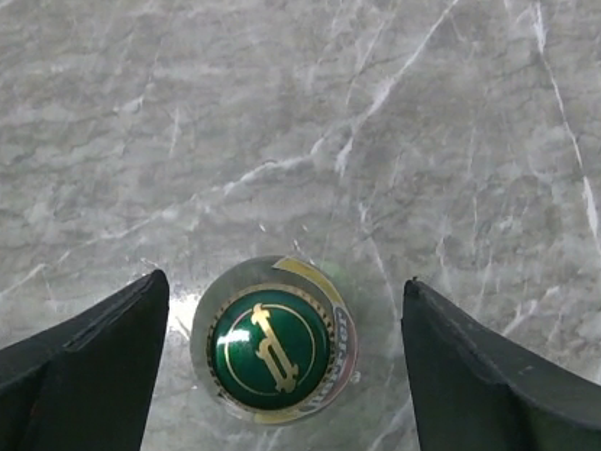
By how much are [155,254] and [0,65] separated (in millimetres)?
142

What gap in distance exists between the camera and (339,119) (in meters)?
0.323

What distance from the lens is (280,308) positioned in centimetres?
11.9

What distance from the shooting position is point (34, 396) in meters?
0.079

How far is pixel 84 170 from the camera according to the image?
314mm

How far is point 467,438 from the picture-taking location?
0.091 meters

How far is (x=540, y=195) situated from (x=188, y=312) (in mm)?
206

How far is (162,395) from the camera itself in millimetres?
295

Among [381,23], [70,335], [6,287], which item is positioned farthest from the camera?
[381,23]

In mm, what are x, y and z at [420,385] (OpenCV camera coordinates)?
(28, 37, 131)

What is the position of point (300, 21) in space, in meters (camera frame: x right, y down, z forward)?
(0.000, -0.120, 0.332)

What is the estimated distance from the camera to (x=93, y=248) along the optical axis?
1.006 ft

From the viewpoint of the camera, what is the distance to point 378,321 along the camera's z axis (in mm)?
305

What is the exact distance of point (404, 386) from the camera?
299 mm

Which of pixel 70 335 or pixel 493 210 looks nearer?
pixel 70 335

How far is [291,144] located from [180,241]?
0.082 meters

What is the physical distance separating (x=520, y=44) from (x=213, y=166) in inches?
7.68

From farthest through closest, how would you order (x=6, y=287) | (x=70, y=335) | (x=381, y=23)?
(x=381, y=23)
(x=6, y=287)
(x=70, y=335)

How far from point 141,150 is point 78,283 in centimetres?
8.0

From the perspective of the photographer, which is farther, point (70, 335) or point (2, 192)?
point (2, 192)

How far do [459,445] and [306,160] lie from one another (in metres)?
0.237

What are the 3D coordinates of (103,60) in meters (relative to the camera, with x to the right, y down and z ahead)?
(-0.113, -0.095, 0.325)
